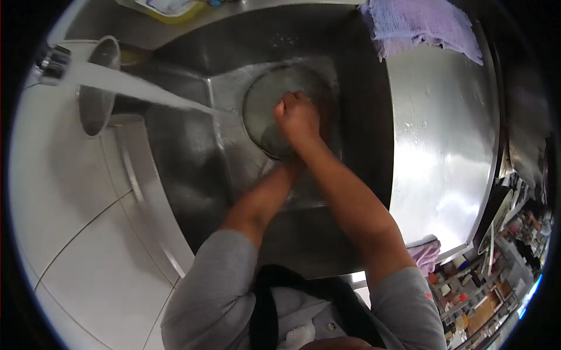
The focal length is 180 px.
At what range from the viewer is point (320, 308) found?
7.03 inches

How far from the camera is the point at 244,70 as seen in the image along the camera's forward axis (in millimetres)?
466

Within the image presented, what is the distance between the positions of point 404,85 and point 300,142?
0.21 metres

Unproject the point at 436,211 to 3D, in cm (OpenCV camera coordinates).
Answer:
(33.5, 7.6, 28.1)

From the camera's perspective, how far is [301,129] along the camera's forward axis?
1.052ft

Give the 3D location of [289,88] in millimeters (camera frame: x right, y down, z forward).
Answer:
(15, -256, 473)

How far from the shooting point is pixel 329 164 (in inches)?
11.74

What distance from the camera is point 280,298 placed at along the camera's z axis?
0.621ft

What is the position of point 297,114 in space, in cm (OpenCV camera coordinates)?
(2.4, -11.6, 31.9)

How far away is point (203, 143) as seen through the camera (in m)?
0.46

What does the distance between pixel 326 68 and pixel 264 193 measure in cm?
40.1

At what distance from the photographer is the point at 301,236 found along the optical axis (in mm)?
626

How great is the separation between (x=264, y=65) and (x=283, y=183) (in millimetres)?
356

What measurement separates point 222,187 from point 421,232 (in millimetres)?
570

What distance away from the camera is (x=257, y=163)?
634 millimetres

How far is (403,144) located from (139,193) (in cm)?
50.7

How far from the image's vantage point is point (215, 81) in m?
0.47
